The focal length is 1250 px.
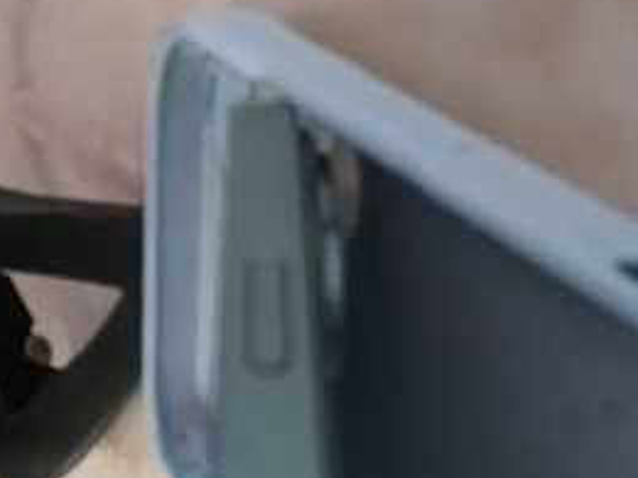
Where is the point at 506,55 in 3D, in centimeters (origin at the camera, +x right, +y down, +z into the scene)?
(1.9, -1.9, 12.8)

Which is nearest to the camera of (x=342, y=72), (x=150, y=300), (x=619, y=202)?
(x=619, y=202)

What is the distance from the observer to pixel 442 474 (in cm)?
12.9

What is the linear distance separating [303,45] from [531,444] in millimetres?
57

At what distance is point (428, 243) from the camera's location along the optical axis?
128mm

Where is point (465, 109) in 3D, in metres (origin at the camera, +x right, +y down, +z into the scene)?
(0.016, -0.014, 0.135)

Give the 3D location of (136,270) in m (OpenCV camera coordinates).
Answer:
(-0.028, 0.005, 0.192)

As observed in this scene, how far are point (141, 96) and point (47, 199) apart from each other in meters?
0.02

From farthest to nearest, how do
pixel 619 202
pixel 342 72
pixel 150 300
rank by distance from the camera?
pixel 150 300 > pixel 342 72 > pixel 619 202

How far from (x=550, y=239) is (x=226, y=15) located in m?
0.07

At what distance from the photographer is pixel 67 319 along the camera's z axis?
25.7 centimetres

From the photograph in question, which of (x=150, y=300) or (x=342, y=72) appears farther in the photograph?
(x=150, y=300)

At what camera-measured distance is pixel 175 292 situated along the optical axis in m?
0.19

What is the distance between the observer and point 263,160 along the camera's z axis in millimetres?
121

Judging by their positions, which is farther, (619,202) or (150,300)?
(150,300)

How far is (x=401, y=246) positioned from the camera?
5.19 inches

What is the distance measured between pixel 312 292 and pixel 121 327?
10.5 cm

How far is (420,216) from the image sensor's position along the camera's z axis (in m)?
0.13

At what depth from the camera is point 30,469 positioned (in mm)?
223

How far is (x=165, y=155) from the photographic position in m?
0.18

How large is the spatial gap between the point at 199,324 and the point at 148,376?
0.041 ft

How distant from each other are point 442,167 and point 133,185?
11.3cm
